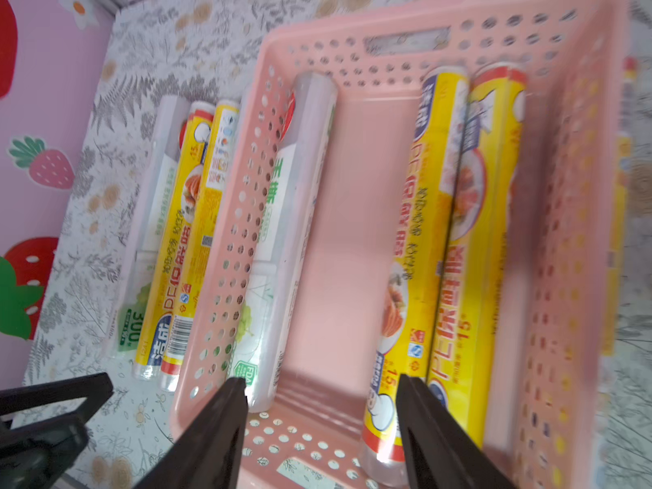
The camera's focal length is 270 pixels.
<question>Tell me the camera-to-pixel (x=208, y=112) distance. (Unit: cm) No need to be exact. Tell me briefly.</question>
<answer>About 34 centimetres from the camera.</answer>
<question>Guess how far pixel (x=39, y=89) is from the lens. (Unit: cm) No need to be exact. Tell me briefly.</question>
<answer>It's about 44 centimetres away.</answer>
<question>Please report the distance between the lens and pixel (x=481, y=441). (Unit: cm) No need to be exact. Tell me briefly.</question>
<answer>Its depth is about 19 centimetres.</answer>
